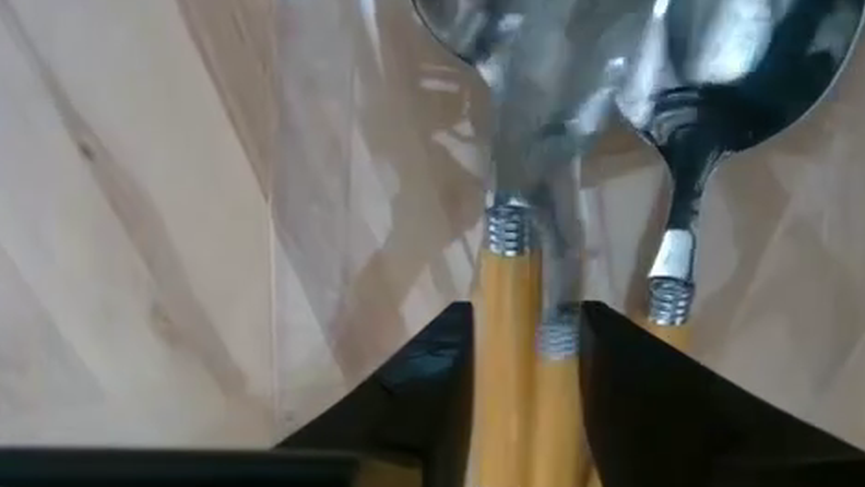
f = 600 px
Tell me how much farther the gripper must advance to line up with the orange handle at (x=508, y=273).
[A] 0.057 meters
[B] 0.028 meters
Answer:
B
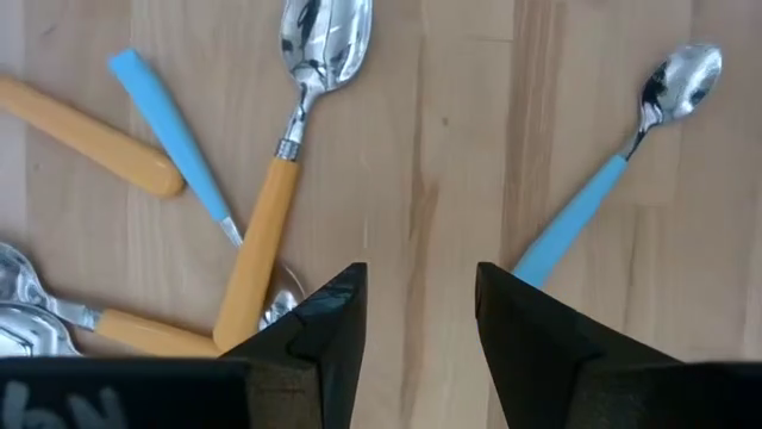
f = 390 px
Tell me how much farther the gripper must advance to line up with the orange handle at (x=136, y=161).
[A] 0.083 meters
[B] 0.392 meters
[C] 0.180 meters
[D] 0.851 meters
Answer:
A
